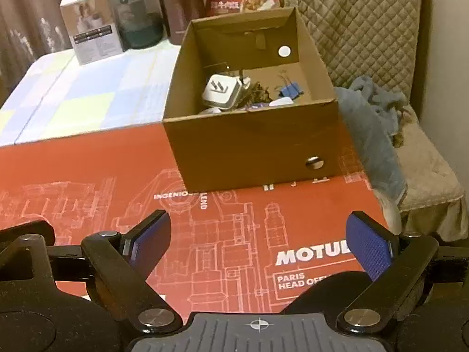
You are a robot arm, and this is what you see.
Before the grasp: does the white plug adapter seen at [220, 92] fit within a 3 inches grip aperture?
Yes
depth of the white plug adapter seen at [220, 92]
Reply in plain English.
In this image, the depth of the white plug adapter seen at [220, 92] is roughly 61.0 centimetres.
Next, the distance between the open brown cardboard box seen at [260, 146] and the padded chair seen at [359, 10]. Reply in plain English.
Going straight from the open brown cardboard box seen at [260, 146] to the padded chair seen at [359, 10] covers 66.9 centimetres.
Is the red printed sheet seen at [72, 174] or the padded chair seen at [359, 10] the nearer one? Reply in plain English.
Measured from the camera, the closer of the red printed sheet seen at [72, 174] and the padded chair seen at [359, 10] is the red printed sheet.
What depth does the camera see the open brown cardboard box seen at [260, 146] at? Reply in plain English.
The estimated depth of the open brown cardboard box seen at [260, 146] from the camera is 43.5 centimetres.
